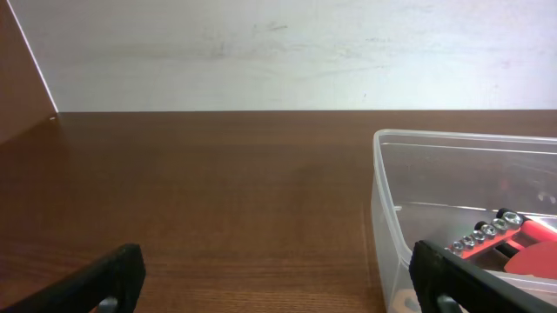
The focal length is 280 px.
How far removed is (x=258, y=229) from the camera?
0.333 meters

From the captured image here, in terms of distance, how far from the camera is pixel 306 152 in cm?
47.7

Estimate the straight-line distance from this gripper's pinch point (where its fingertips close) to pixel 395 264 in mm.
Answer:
141

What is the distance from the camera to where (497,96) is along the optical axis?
0.589 m

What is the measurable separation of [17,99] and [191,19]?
1.256 feet

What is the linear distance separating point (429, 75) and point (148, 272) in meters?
0.598

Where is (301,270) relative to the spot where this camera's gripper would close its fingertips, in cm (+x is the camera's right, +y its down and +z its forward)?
(2.4, 8.1, 18.9)

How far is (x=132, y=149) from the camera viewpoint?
1.638 ft

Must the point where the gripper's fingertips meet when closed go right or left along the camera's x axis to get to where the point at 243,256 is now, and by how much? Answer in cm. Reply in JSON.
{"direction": "left", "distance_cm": 3.7}

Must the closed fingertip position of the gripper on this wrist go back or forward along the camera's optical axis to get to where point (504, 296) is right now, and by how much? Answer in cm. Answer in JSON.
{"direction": "back", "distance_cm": 3.6}

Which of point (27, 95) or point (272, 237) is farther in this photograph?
point (27, 95)

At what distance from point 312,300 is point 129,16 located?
58.6 centimetres

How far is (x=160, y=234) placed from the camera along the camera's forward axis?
32.9 centimetres

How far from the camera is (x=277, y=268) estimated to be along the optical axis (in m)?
0.287

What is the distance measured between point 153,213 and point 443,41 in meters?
0.586

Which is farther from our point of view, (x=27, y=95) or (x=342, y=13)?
(x=27, y=95)

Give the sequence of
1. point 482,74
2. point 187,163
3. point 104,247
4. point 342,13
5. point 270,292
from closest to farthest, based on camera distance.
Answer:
point 270,292, point 104,247, point 187,163, point 342,13, point 482,74

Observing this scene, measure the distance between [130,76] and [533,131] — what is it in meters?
0.807

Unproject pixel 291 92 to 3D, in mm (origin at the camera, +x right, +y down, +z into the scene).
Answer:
(28, -138, 605)

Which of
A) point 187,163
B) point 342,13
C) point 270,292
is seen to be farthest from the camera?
point 342,13

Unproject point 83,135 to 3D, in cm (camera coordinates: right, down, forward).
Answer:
(-38.4, -4.3, 54.9)

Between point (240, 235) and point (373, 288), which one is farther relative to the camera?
point (240, 235)

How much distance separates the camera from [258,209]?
361 mm

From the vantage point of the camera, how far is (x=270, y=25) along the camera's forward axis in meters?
0.537

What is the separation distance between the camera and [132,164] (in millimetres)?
455

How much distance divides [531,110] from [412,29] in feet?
1.090

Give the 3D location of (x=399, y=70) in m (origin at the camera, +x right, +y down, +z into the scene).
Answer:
(0.245, -0.175, 0.570)
